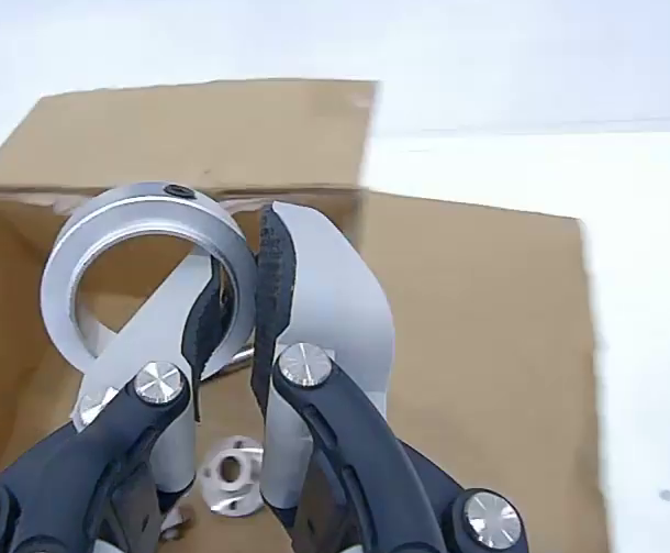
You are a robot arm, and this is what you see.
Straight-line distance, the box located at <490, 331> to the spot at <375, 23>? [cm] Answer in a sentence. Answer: Going straight from the box located at <490, 331> to the spot at <375, 23> covers 160.0 cm.
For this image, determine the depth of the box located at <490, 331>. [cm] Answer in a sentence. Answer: From where the picture was taken, the box located at <490, 331> is about 27.0 cm away.
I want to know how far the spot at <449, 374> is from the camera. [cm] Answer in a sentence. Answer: Relative to the camera, the spot at <449, 374> sits at a depth of 26.1 cm.
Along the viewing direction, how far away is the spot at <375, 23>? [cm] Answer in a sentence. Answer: Looking through the camera, the spot at <375, 23> is about 164.2 cm away.
